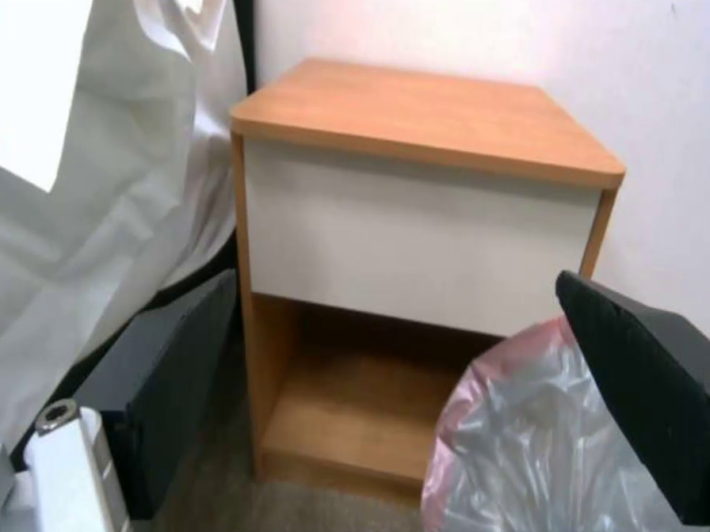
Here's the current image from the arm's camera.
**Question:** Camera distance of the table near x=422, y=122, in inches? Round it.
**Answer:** ~16 in

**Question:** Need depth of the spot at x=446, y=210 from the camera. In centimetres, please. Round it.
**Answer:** ~39 cm

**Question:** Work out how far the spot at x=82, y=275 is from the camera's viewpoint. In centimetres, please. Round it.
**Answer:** ~26 cm

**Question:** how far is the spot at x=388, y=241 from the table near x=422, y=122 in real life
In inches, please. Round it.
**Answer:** ~4 in

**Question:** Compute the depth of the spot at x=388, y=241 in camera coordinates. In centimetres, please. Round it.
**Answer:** ~42 cm

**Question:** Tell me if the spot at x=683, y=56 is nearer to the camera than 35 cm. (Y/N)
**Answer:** N

